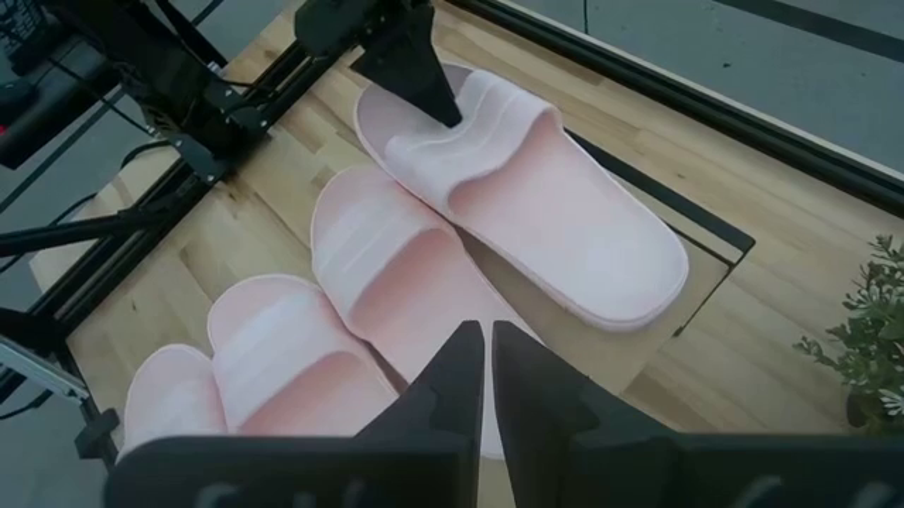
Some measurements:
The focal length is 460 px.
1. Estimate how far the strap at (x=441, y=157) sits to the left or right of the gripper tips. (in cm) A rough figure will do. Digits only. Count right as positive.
-2
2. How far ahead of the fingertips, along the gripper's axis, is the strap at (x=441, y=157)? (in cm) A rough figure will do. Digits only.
23
